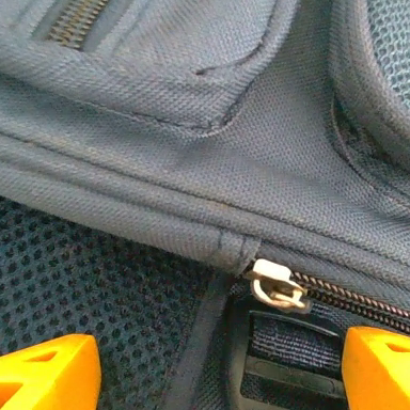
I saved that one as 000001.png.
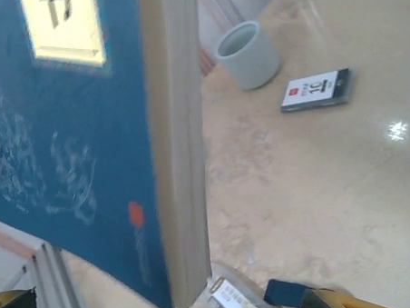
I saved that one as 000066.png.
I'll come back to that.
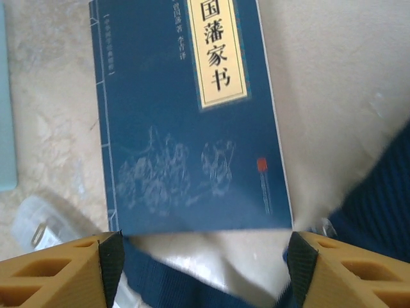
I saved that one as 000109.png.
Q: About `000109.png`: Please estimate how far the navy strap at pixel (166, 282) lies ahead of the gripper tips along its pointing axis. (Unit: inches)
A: 0.9 inches
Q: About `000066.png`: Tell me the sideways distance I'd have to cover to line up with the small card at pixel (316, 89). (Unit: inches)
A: Right: 7.4 inches
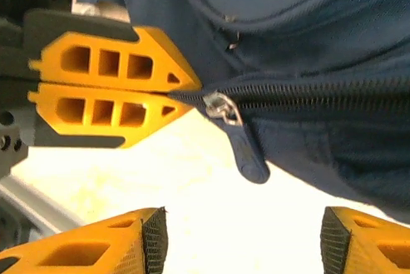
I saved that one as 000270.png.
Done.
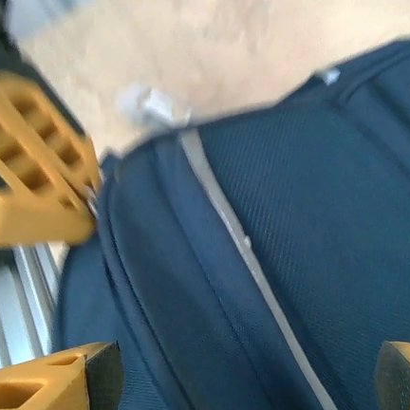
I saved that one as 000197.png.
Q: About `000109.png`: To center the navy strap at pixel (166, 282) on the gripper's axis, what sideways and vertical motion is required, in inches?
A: Left: 0.8 inches, then down: 2.1 inches
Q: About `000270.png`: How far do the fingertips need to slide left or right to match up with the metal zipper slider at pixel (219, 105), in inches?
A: Left: 0.4 inches
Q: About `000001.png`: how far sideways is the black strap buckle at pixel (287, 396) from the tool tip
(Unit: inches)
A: Right: 0.6 inches
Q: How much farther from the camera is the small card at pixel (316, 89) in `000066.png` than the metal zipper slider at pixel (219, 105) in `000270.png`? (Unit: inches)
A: 12.8 inches
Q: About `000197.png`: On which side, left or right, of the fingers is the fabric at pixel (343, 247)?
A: Right
